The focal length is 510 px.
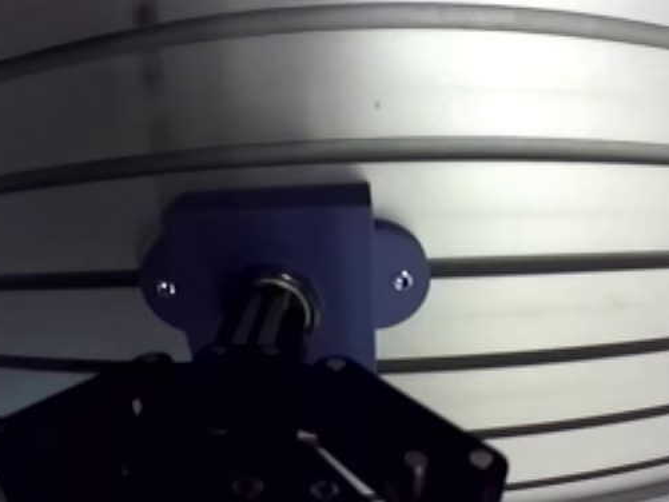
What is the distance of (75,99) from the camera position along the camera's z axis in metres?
0.18

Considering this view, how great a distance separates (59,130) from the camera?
0.604 ft

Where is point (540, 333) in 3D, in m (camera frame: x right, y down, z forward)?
(0.094, 0.037, 0.218)

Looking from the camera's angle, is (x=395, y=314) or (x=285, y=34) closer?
(x=285, y=34)

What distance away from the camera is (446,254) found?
0.667 feet

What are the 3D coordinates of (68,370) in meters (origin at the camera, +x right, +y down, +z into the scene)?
(-0.143, 0.063, 0.243)

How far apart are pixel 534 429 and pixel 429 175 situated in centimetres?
15.6

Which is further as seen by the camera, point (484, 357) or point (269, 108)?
point (484, 357)

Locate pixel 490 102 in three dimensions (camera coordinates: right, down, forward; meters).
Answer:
(0.057, -0.055, 0.176)

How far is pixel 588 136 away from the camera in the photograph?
0.18 m

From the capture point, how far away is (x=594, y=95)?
0.563 feet

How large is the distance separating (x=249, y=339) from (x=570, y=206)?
0.451 feet

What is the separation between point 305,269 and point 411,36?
3.57 inches

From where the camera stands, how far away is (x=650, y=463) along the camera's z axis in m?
0.27

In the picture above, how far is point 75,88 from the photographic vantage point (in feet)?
0.58

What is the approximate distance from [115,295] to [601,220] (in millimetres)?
216

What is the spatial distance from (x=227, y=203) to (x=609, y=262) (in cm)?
16.5

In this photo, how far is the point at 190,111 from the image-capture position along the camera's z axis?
181 millimetres

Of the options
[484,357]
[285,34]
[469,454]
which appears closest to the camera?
[469,454]

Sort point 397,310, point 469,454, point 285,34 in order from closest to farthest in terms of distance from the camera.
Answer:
point 469,454
point 285,34
point 397,310

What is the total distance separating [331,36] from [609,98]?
0.11 meters

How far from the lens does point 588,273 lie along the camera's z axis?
205 mm

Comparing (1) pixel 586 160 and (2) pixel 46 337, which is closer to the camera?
(1) pixel 586 160
